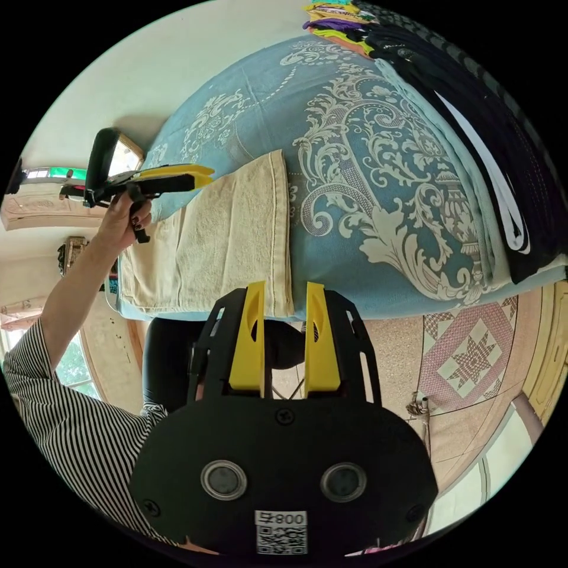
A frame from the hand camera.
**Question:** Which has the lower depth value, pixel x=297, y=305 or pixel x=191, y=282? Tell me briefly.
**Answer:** Should be pixel x=297, y=305.

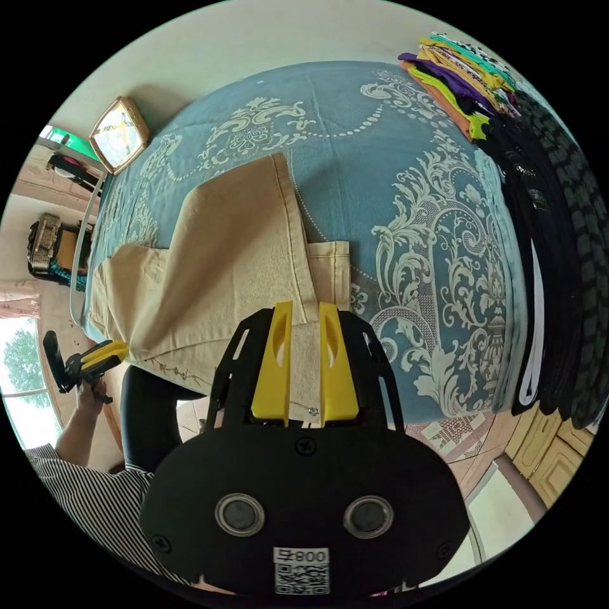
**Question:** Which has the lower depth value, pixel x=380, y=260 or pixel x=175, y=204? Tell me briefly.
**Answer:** Should be pixel x=380, y=260.

